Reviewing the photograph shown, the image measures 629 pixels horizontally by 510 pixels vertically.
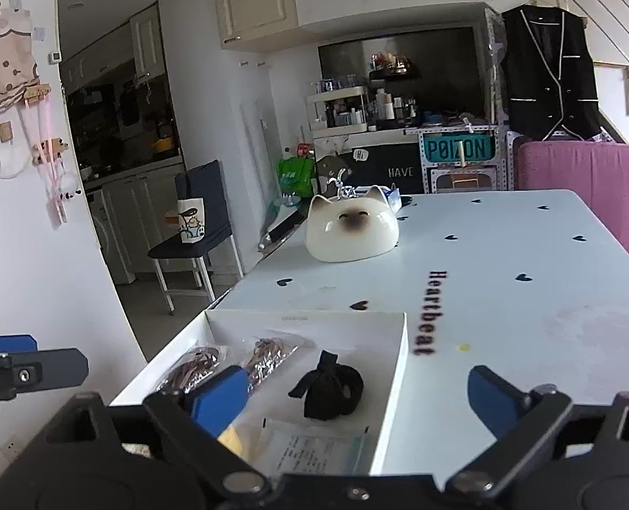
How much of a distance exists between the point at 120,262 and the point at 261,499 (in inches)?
128.31

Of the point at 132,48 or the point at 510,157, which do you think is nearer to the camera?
the point at 510,157

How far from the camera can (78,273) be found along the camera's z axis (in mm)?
1269

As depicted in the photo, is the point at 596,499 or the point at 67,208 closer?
the point at 596,499

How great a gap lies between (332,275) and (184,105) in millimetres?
1998

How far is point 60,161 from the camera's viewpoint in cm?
116.3

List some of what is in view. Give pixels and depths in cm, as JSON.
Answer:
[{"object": "white tray", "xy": [397, 367], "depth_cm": 33.8}]

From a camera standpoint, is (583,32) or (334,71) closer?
(583,32)

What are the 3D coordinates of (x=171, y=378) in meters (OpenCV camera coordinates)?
(-0.170, 0.141, 0.421)

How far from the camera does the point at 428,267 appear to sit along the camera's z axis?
0.63 m

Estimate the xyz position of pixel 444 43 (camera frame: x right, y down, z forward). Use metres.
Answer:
(0.727, -1.275, 1.977)

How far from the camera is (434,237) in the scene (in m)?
0.74

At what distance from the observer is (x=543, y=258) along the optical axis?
0.57 metres

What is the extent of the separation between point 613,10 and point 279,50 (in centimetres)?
202.4

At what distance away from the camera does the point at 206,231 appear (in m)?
2.14

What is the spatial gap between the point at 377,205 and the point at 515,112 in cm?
134.8

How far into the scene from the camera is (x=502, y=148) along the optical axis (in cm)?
171.0

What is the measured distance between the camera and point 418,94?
2153mm
